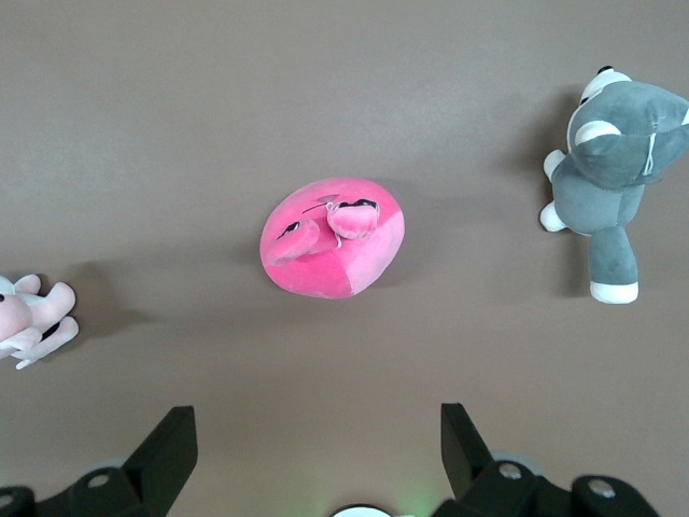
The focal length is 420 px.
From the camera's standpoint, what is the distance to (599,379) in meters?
0.640

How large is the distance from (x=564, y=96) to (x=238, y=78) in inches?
17.46

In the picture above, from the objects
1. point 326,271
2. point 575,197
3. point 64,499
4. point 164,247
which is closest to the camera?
point 64,499

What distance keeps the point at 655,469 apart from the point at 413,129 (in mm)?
663

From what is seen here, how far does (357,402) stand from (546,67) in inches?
21.83

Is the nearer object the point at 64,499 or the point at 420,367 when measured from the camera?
the point at 64,499

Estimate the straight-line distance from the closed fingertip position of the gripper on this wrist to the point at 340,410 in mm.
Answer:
533

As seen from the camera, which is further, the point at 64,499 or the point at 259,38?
the point at 259,38

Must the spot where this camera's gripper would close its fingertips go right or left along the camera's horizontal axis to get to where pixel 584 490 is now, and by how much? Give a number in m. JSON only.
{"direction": "right", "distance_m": 0.066}

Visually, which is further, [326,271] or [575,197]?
[575,197]

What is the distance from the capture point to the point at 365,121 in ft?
1.883

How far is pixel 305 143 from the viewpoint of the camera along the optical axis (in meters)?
0.583

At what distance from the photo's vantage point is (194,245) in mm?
617

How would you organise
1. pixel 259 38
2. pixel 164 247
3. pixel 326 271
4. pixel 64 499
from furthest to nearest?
1. pixel 164 247
2. pixel 259 38
3. pixel 326 271
4. pixel 64 499

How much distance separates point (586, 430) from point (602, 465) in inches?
2.84

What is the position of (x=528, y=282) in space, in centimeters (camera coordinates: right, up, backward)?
(26.7, -3.3, -61.3)

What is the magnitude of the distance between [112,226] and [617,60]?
742 millimetres

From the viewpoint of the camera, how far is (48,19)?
56.0 centimetres

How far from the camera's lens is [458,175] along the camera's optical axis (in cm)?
58.5

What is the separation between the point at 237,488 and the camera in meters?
0.701

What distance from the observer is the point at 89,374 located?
26.17 inches

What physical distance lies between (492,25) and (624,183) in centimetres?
26.6

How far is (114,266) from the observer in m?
0.628

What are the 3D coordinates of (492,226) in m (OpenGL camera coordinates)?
(0.209, 0.048, -0.598)

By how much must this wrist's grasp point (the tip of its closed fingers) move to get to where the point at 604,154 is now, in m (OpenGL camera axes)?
(0.282, 0.171, -0.272)

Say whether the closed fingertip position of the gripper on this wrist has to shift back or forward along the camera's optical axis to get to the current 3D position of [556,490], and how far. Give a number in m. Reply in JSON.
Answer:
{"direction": "back", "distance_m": 0.060}

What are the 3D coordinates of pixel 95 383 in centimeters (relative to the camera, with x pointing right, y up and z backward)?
(-40.7, -20.0, -66.8)
